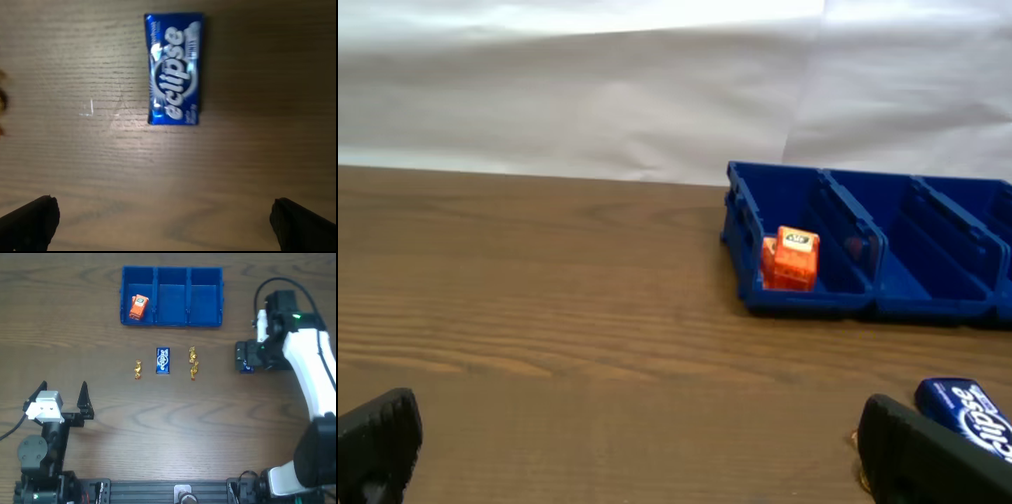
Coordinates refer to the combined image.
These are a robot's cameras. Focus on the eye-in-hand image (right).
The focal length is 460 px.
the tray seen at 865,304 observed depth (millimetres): 395
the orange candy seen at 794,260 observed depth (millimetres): 403
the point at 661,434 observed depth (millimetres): 290
